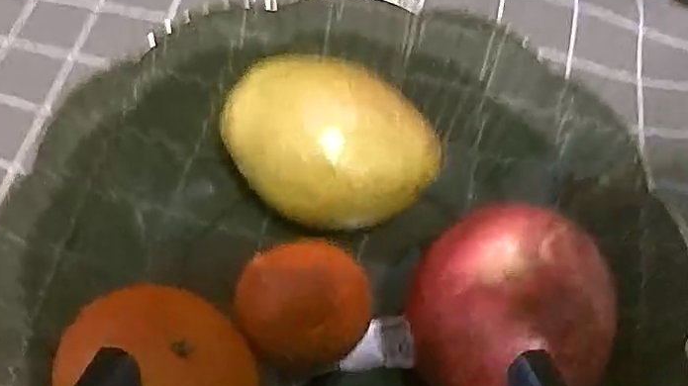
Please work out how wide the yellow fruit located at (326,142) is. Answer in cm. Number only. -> 7.6
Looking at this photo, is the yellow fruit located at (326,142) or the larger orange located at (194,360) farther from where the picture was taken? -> yellow fruit
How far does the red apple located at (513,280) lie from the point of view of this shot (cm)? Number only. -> 17.5
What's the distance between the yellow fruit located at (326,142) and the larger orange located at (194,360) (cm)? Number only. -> 8.6
